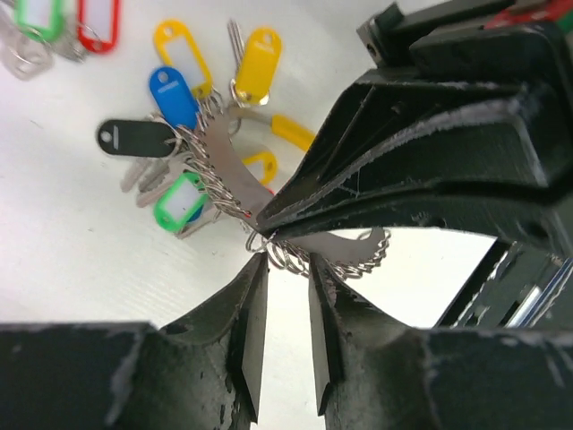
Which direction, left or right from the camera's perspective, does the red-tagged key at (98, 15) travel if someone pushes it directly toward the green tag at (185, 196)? Right.
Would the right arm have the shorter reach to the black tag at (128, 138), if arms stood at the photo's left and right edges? No.
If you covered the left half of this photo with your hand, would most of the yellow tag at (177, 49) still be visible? No.
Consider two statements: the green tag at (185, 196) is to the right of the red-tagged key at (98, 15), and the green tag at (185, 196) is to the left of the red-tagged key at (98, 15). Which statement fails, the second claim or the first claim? The second claim.
